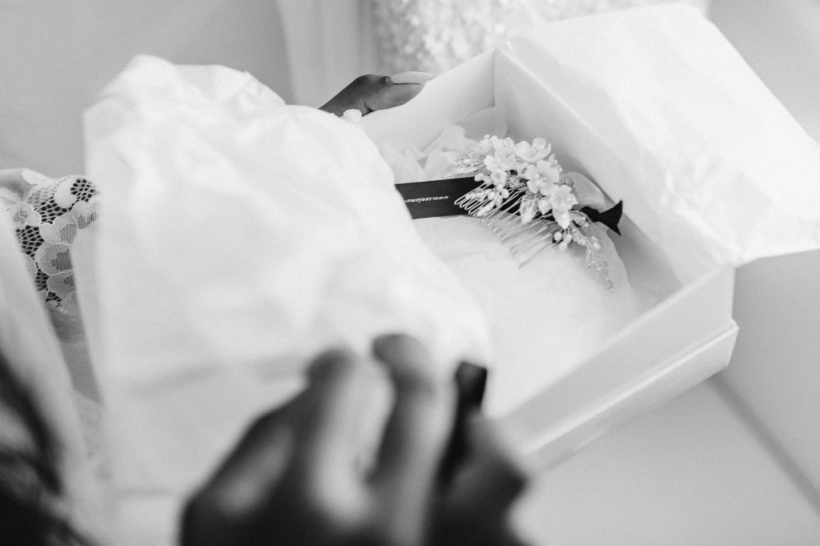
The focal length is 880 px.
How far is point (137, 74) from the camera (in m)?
0.402
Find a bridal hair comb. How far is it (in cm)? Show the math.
Location: (535, 201)
Edge pixels: (461, 157), (608, 265)
Apparent size = sqrt((608 - 461)^2 + (265 - 157)^2) = 182 px
Actual size: about 10.5 cm
Distance from the camera = focal length * actual size / apparent size = 880 * 10.5 / 182 = 50.8 cm
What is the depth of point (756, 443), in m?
0.570
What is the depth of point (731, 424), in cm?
58.0
